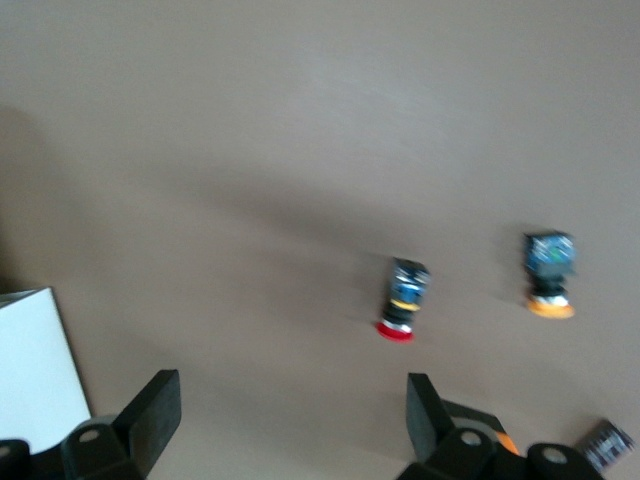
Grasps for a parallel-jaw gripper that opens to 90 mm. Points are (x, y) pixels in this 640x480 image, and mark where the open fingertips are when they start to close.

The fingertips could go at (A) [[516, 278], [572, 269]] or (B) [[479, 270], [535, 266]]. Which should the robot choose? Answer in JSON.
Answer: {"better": "A", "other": "finger_hits_object"}

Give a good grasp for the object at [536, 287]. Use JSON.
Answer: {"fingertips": [[506, 270], [578, 275]]}

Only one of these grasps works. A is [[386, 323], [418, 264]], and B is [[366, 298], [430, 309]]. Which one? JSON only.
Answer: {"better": "B", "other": "too_narrow"}

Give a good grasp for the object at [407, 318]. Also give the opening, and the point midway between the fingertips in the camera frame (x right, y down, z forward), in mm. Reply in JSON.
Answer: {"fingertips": [[377, 291], [423, 301]], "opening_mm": 49, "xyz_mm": [80, 56, 396]}

